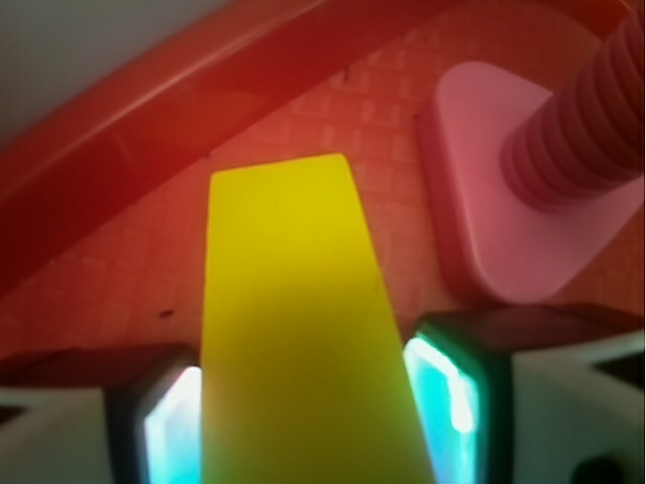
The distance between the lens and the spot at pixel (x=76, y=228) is 6.9 centimetres.
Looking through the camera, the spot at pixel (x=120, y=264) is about 7.0 centimetres away.
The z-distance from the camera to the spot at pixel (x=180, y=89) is 6.3 centimetres.
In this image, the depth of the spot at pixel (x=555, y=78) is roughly 7.9 centimetres.
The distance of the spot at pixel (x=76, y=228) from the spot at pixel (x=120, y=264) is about 1.2 centimetres.
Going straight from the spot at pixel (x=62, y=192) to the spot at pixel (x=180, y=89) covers 3.1 centimetres.
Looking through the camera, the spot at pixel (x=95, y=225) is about 7.1 centimetres away.
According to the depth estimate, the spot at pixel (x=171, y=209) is 7.3 centimetres from the camera.
